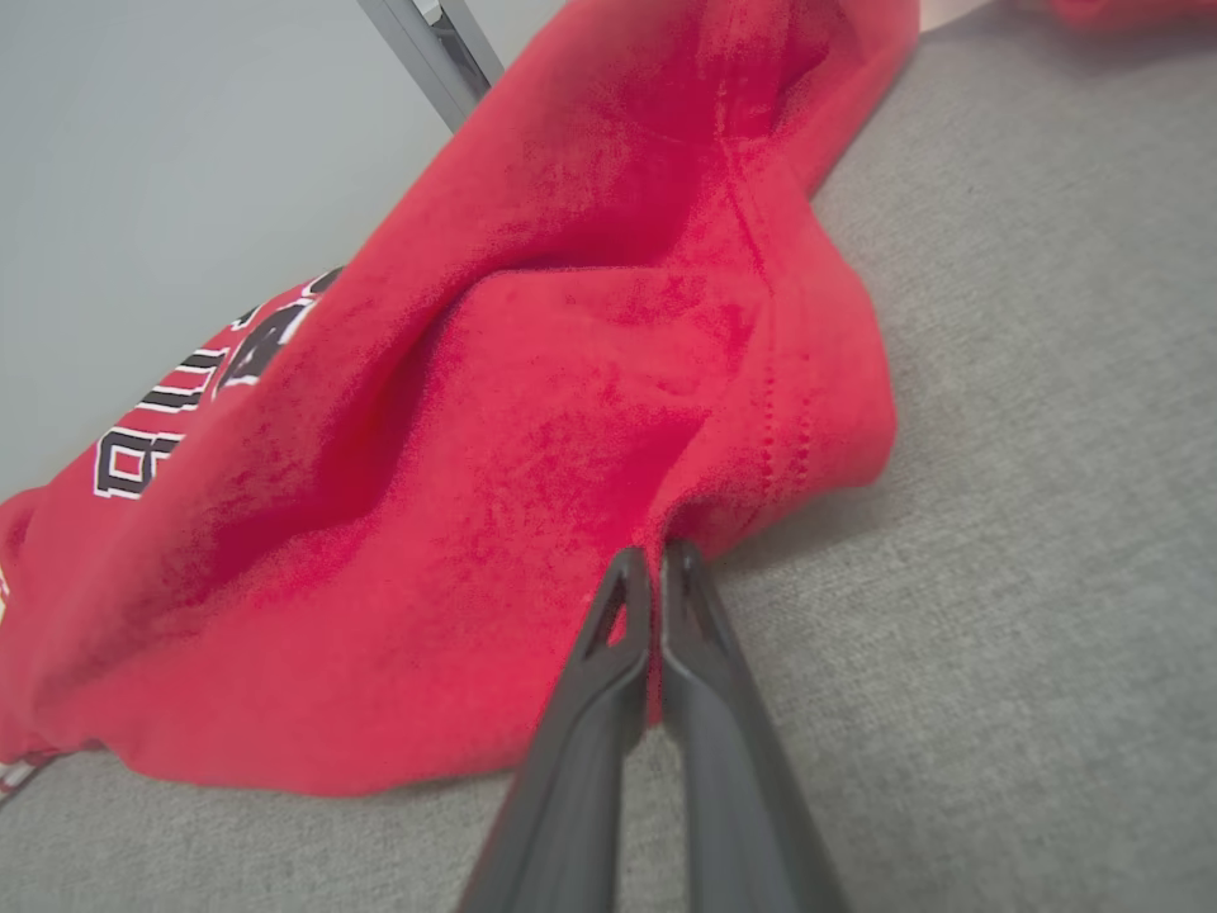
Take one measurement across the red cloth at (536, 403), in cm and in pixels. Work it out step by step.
Real size ~ 25.9 cm
Edges: (128, 763), (872, 109)
Apparent size = sqrt((872 - 128)**2 + (763 - 109)**2) = 991 px
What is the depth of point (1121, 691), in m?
0.083
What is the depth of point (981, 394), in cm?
11.0
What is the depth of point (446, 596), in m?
0.119
